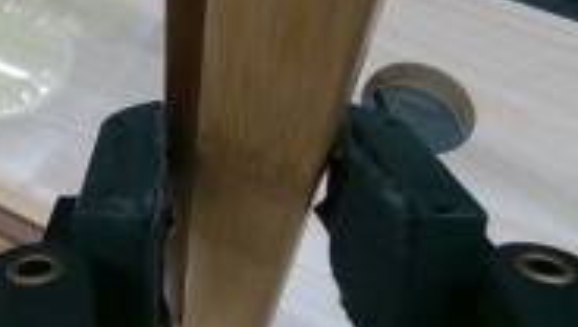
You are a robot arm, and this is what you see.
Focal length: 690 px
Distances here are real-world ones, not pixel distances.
Operator: How far are the spot at column 36, row 168 and the spot at column 32, row 275 from each other?
Robot: Approx. 222 millimetres
Operator: How far are the spot at column 318, row 315 and the spot at column 293, row 136 from each other?
Robot: Approx. 183 millimetres
Operator: How far are the spot at column 394, row 193 and the spot at column 573, row 196 from each other?
Robot: Approx. 244 millimetres
Operator: Checking: how far is the spot at column 293, row 136 from my camera right now?
Robot: Approx. 87 millimetres
